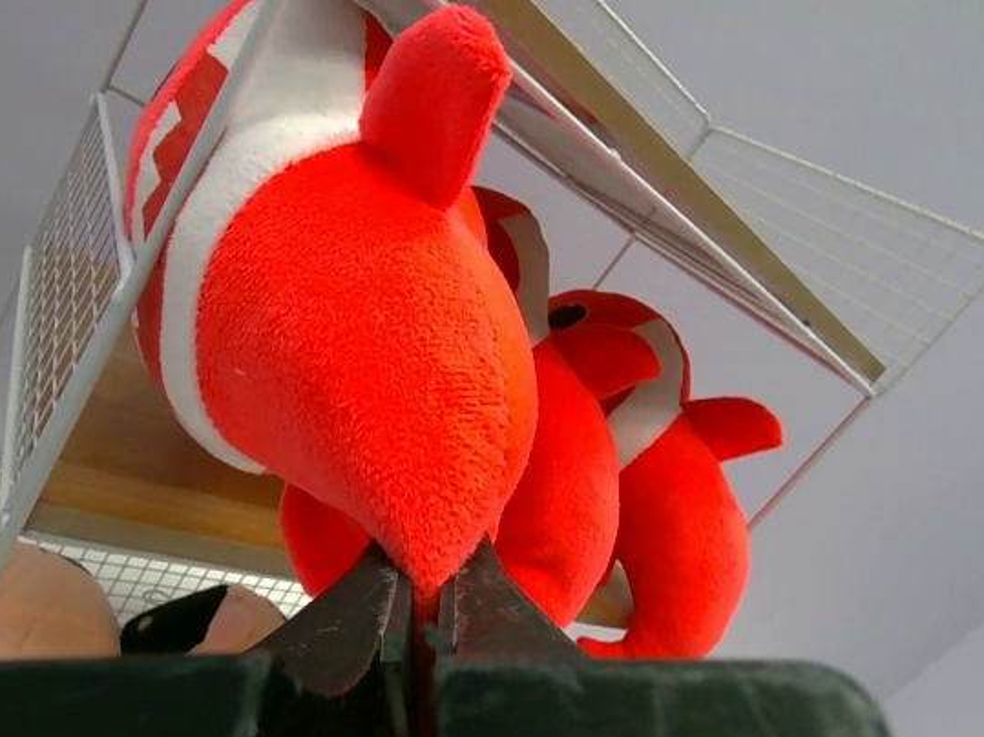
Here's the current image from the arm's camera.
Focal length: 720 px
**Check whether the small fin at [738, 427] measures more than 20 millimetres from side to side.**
yes

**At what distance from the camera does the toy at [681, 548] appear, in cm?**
It's roughly 31.8 centimetres from the lens.

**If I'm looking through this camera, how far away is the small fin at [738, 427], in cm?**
Estimated at 33.2 centimetres.

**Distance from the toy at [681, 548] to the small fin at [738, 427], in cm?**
Best guess: 6.4 centimetres.

